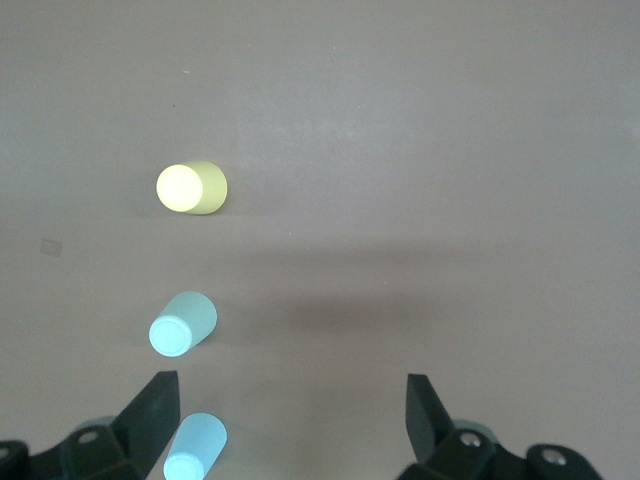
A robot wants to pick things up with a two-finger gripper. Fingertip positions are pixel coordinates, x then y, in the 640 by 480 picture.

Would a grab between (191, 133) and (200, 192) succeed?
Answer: No

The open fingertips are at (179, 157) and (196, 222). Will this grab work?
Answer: Yes

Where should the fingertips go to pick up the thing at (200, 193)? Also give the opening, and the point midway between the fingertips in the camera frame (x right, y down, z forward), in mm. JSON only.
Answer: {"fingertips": [[188, 156], [194, 221]], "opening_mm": 82, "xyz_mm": [-167, -67, 493]}

